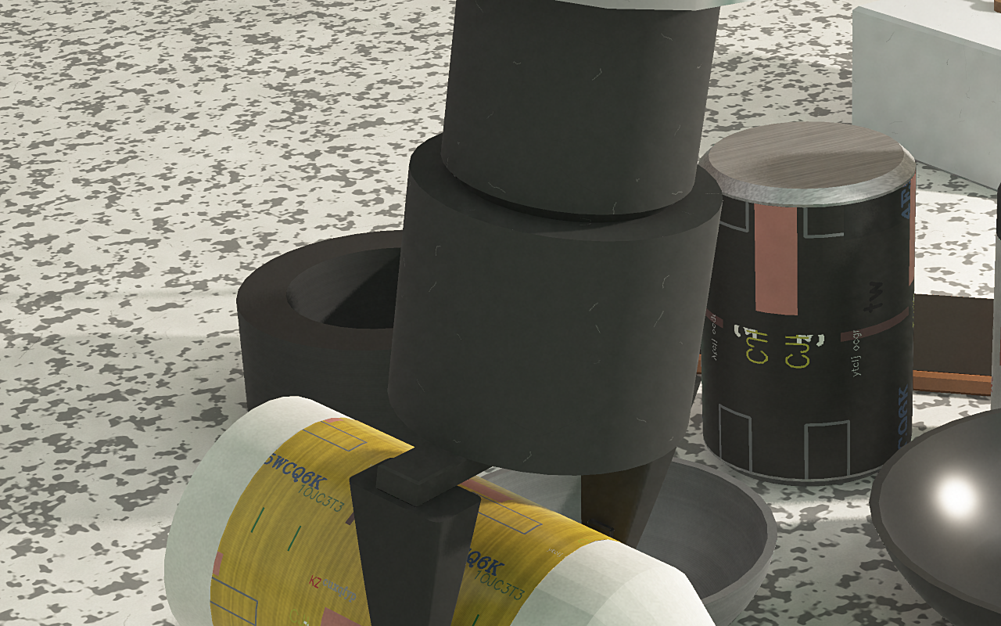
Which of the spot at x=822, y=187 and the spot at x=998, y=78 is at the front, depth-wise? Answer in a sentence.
The spot at x=822, y=187 sits closer.
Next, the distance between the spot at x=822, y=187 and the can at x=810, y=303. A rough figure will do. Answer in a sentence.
The distance is about 4 cm.
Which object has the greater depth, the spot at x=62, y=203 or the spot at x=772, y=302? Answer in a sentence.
The farther one is the spot at x=62, y=203.
